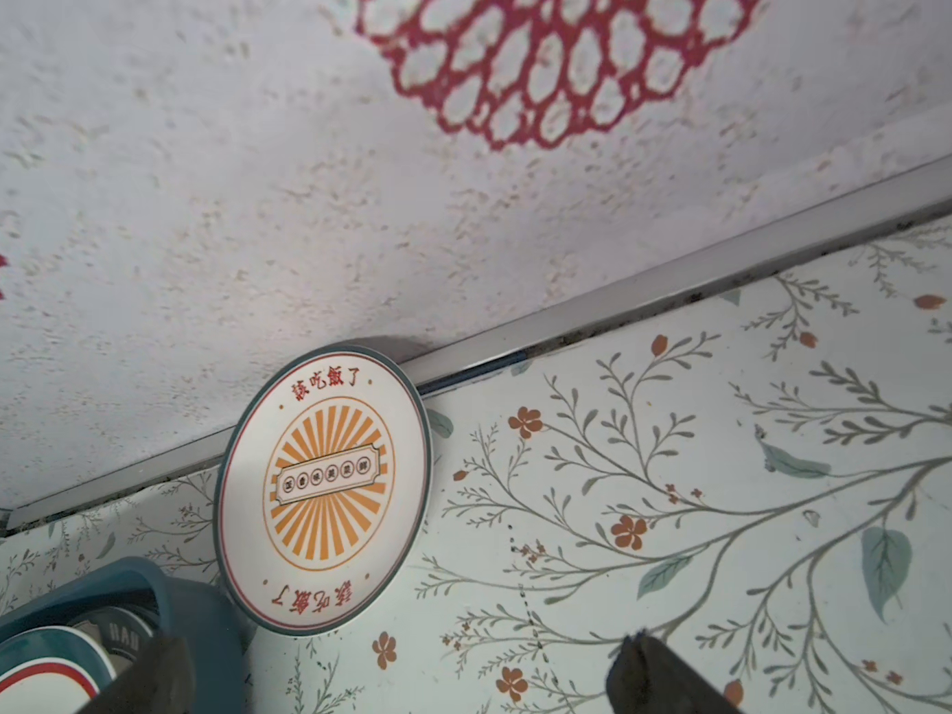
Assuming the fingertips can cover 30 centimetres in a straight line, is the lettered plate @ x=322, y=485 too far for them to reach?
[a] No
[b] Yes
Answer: a
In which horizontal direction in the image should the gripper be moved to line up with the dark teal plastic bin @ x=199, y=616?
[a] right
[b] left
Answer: b
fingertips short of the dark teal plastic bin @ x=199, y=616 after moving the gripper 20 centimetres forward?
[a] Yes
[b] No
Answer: b
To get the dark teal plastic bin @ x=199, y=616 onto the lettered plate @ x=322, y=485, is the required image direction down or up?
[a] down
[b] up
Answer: b
